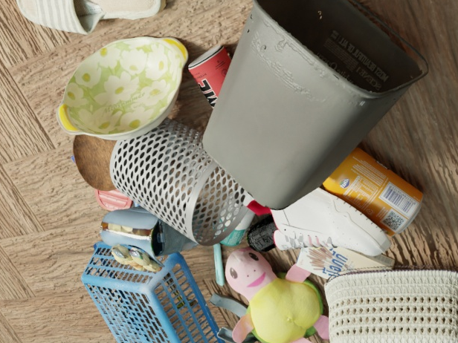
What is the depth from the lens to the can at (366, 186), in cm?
99.7
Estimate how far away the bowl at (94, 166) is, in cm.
113.5
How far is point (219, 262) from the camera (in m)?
1.249
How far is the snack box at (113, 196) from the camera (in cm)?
124.5
